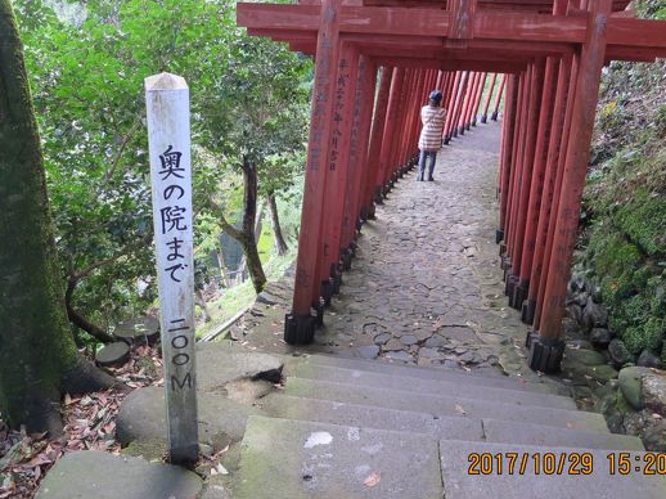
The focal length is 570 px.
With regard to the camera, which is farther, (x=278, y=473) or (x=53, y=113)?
(x=53, y=113)

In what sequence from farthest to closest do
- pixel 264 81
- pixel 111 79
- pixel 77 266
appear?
pixel 264 81 > pixel 111 79 > pixel 77 266

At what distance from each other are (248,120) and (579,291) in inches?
222

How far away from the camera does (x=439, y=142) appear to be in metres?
12.0

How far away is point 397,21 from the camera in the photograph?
176 inches

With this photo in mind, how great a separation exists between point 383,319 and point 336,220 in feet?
4.18

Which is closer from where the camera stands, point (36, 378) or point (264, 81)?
point (36, 378)

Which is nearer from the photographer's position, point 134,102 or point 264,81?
point 134,102

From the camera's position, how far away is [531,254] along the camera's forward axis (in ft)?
21.4

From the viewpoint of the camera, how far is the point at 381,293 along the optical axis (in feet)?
23.4

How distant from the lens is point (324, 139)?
15.9ft

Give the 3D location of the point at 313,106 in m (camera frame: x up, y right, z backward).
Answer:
(1.22, -0.17, -4.78)

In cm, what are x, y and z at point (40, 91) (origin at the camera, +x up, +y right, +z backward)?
(195, -361, -678)

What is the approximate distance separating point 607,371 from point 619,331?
46cm

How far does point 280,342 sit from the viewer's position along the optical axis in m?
5.53

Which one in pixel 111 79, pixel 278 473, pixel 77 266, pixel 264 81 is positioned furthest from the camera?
pixel 264 81

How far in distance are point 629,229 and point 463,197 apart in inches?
238

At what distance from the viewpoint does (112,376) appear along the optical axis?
446 centimetres

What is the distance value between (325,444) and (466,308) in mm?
4448

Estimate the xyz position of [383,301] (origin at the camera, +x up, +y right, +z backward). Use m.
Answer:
(-0.63, 0.61, -6.92)

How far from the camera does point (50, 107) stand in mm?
6829

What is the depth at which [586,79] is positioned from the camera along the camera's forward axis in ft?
14.7

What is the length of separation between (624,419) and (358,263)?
4.79 metres
